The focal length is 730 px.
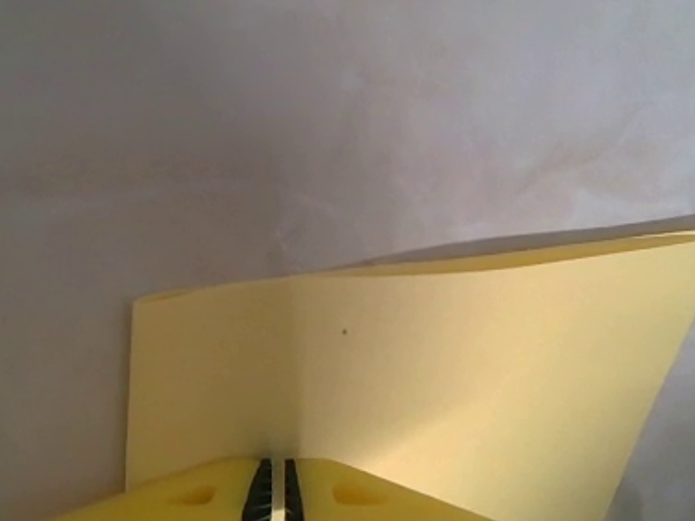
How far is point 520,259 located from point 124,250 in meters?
0.05

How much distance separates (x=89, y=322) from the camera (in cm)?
7.0

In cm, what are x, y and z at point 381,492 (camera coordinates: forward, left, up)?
(8.2, -0.4, -2.5)

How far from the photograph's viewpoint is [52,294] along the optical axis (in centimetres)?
6.7

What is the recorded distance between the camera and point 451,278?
0.09 meters

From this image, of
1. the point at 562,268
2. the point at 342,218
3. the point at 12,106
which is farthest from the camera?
the point at 562,268

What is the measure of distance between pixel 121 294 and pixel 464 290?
44 mm

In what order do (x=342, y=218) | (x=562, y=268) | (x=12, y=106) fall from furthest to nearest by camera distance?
(x=562, y=268) > (x=342, y=218) > (x=12, y=106)

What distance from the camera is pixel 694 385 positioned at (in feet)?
0.46

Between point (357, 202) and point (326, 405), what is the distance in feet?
0.09

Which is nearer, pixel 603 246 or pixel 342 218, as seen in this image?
pixel 342 218

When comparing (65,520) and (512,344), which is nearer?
(65,520)

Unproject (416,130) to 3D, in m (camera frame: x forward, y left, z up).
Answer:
(0.081, -0.007, 0.014)

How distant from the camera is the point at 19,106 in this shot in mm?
57

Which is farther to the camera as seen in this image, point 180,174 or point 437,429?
point 437,429

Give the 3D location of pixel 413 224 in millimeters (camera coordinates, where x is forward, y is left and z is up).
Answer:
(87, -7, 4)

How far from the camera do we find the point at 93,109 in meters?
0.06

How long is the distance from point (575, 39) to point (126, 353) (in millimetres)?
62

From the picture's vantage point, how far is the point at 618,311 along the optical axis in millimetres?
115

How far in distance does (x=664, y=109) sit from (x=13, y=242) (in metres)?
0.08

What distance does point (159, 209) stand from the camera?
0.07 meters

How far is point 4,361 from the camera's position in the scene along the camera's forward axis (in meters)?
0.07
